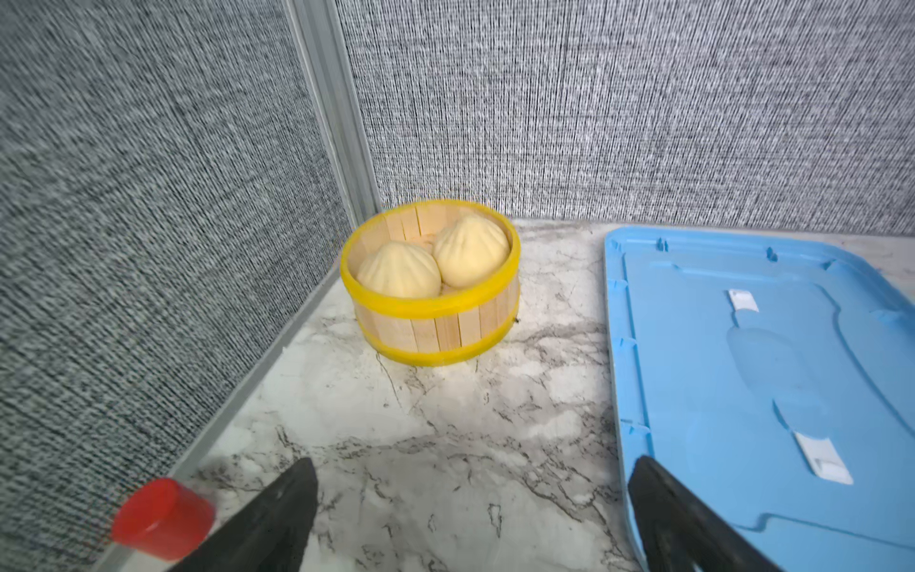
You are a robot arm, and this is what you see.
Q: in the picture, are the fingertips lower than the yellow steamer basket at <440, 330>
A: Yes.
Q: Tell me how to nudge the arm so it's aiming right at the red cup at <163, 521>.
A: Move 16.1 cm to the left and 8.7 cm down to align with the red cup at <163, 521>.
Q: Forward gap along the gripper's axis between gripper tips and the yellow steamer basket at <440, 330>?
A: 14.9 cm or so.
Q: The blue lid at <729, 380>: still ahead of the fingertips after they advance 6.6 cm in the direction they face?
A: yes
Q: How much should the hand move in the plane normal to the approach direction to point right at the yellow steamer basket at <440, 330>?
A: Aligning the claw with the yellow steamer basket at <440, 330> in the gripper's own frame takes 2.2 cm to the left and 4.9 cm down.
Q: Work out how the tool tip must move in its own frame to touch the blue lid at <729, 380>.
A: The TCP reaches the blue lid at <729, 380> after a tool-frame translation of 19.6 cm to the right, 7.5 cm down and 12.4 cm forward.
